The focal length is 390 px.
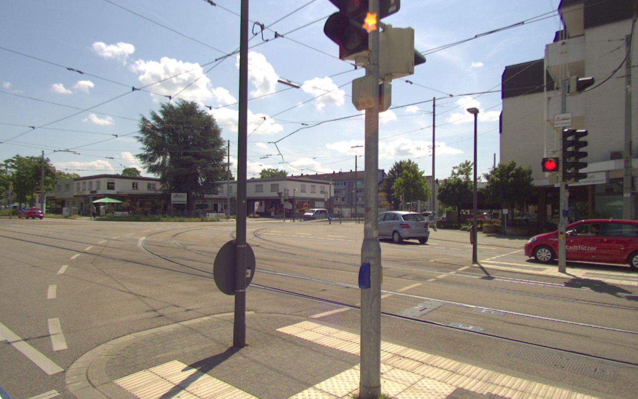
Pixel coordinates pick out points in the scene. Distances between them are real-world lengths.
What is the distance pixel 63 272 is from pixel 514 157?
30065 millimetres

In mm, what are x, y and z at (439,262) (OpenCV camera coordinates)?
(3592, 1821, 11715)

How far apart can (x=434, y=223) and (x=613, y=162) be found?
7.63m

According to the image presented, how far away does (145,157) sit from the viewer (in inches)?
2316

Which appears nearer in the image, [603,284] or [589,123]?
[603,284]

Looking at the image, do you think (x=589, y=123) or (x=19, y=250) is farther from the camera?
(x=589, y=123)

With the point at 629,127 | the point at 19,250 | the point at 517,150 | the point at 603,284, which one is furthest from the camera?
the point at 517,150

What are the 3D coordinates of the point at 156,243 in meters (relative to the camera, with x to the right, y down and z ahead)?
(-7.08, 1.88, 16.54)

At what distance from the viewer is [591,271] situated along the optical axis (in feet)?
34.3

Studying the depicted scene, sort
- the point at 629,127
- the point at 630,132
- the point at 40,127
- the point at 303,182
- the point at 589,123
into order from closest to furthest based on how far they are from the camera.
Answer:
the point at 630,132, the point at 629,127, the point at 40,127, the point at 589,123, the point at 303,182

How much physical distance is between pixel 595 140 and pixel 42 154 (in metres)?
75.5

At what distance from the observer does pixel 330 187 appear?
77.8m

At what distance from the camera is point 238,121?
4.13 meters

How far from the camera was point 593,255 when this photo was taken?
12011mm

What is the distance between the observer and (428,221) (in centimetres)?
1897

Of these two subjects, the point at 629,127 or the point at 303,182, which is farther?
the point at 303,182

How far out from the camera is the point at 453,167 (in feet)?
192

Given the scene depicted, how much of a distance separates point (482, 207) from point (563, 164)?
16911 mm

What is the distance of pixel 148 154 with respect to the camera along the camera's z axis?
2339 inches

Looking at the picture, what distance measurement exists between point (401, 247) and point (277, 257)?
6954 mm

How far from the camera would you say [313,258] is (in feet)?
40.0

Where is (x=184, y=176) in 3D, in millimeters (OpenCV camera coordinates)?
(-21738, -3707, 61991)

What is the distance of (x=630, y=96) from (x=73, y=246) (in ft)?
74.2
